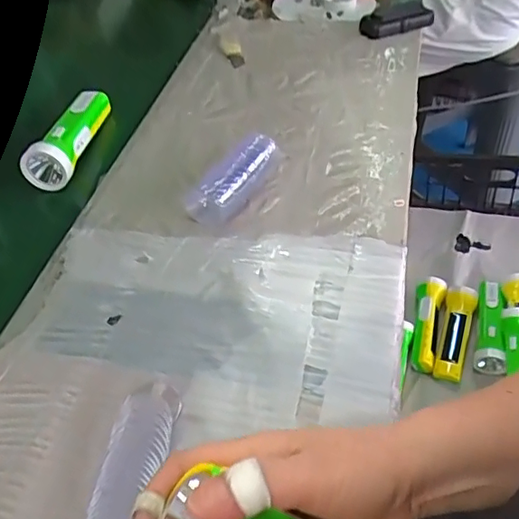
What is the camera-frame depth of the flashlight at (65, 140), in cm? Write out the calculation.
Opposite edges: (99, 90), (35, 187)
True span across the line of sight ≈ 12.6 cm
Apparent span = √((99 − 35)² + (187 − 90)²) = 116 px
Focal length ≈ 550 px
Distance = focal length × true span / apparent span = 550 × 12.6 / 116 = 59.7 cm
